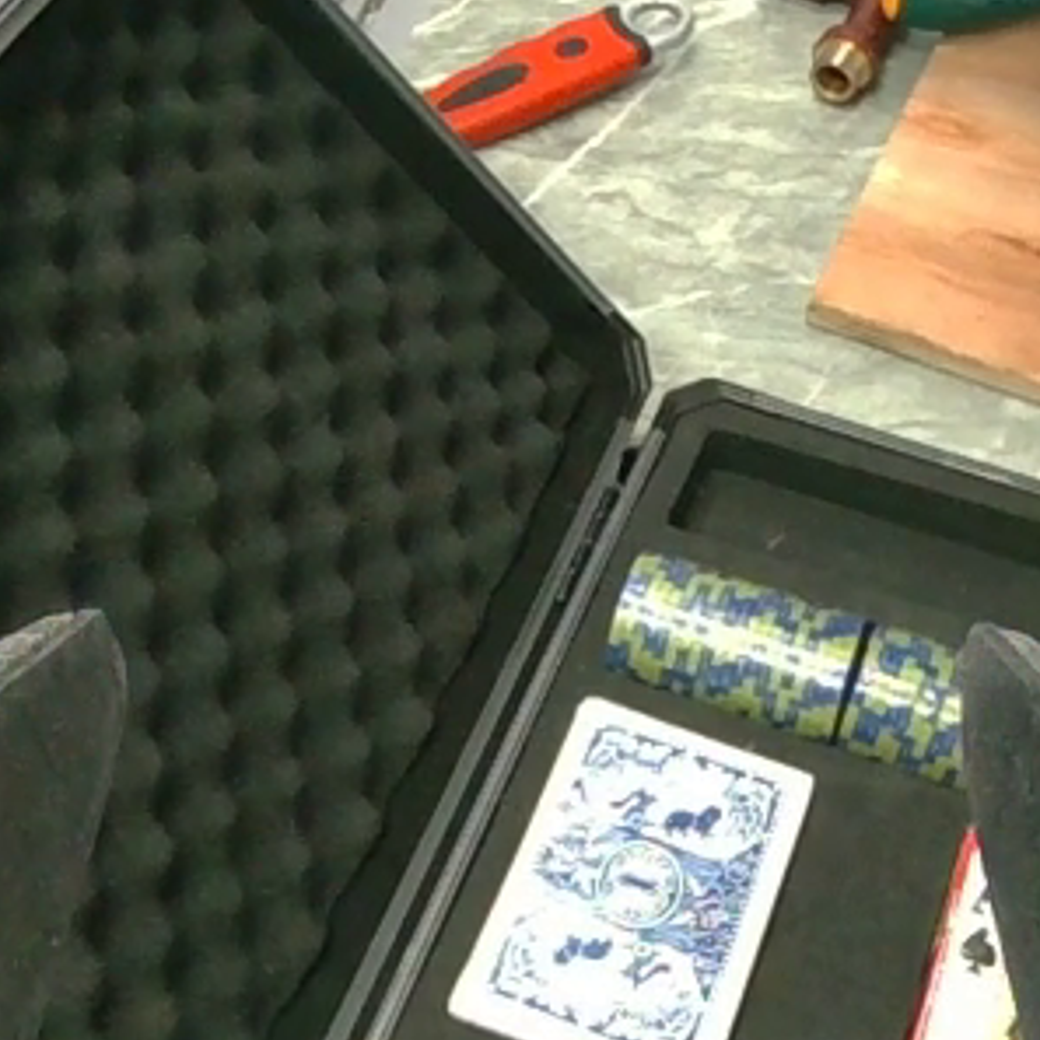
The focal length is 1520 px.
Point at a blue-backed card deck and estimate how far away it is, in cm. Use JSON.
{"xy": [604, 978], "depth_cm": 37.1}
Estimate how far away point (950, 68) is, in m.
0.621
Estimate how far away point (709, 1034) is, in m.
0.364
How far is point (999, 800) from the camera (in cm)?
13.5
